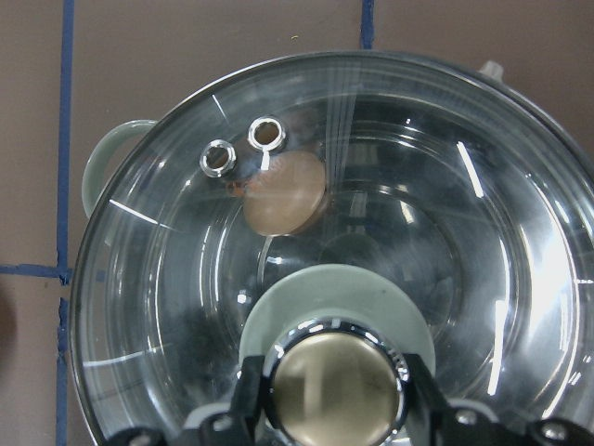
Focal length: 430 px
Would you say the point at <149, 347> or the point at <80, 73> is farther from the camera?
The more distant is the point at <80, 73>.
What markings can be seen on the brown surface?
It has straight blue lines running across it.
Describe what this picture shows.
A close view from above of a clear, round glass lid with a shiny knob, with a pale round object and a light-brown rounded object visible through it, on a brown surface marked with blue lines.
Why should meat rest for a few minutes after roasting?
Resting helps the meat keep its juices when it is cut.
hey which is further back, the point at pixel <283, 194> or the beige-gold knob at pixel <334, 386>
The point at pixel <283, 194> lies farther out.
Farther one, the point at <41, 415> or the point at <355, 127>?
the point at <41, 415>
